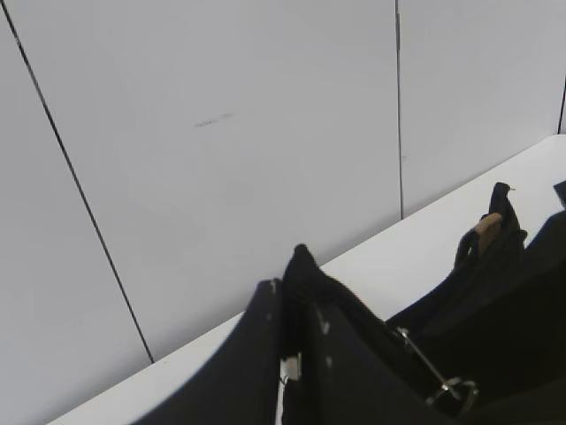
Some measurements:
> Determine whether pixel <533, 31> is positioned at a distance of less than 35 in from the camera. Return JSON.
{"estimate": true}
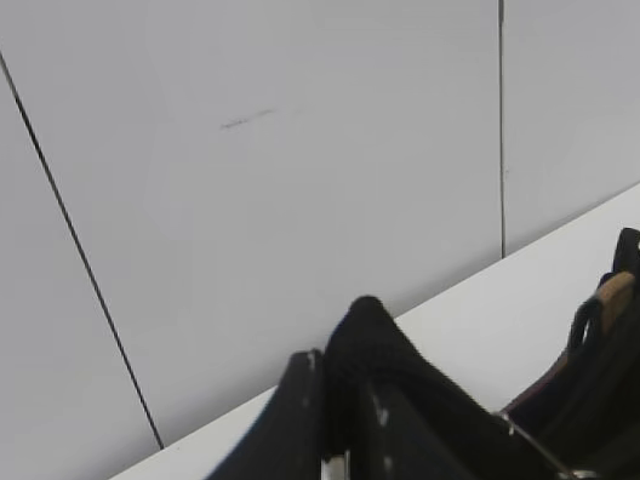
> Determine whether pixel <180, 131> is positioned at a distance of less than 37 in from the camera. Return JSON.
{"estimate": true}
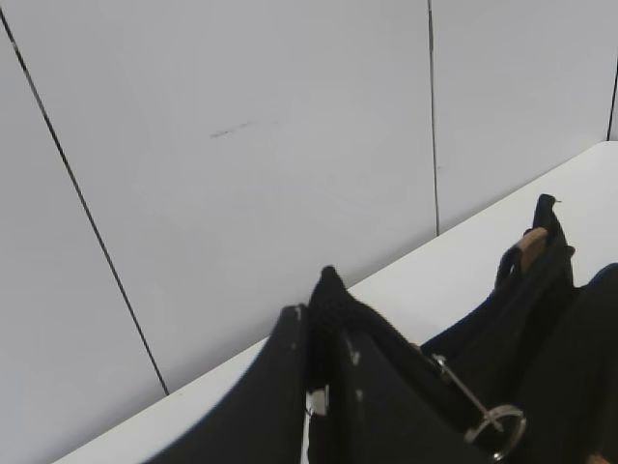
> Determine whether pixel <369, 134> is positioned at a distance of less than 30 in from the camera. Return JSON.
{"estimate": true}
